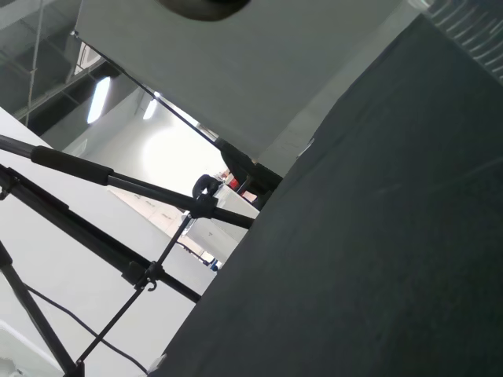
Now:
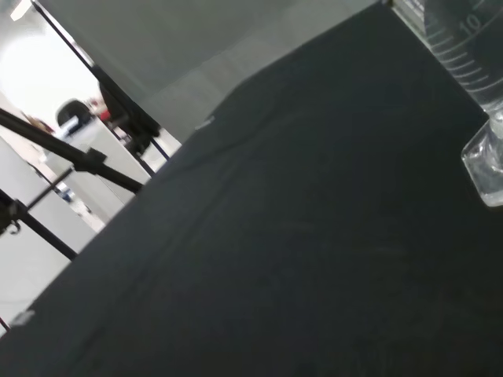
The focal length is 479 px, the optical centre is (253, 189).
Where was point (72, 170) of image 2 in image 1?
[190, 218]
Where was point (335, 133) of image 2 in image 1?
[425, 93]
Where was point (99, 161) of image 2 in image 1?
[211, 204]
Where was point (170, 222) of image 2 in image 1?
[274, 238]
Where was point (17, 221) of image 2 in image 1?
[155, 280]
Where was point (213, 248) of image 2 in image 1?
[309, 245]
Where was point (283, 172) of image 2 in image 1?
[373, 151]
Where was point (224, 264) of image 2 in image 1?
[318, 254]
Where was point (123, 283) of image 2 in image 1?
[234, 305]
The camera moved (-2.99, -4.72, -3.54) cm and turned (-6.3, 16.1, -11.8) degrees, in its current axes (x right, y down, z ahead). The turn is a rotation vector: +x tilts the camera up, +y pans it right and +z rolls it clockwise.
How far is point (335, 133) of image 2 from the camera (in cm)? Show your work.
In image 1: (425, 93)
Lens distortion: small
With the camera's turn undone = (425, 93) rotated by (6.3, -16.1, 11.8) degrees = (307, 67)
Parallax in y = 67 - 133 = -66 px
Pixels from centre = 67 - 189 = -122 px
Depth = (focal length * move down - pixels from centre * move ahead) / parallax = (479 * (-4.72) - (-122) * (-3.54)) / (-66) = (-2260.88 - 431.88) / (-66) = -2692.76 / (-66) = 40.8 cm
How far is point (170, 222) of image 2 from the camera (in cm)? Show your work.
In image 1: (274, 238)
Lens distortion: small
With the camera's turn undone = (274, 238) rotated by (6.3, -16.1, 11.8) degrees = (133, 175)
Parallax in y = 175 - 222 = -47 px
Pixels from centre = 175 - 189 = -14 px
Depth = (focal length * move down - pixels from centre * move ahead) / parallax = (479 * (-4.72) - (-14) * (-3.54)) / (-47) = (-2260.88 - 49.56) / (-47) = -2310.44 / (-47) = 49.2 cm
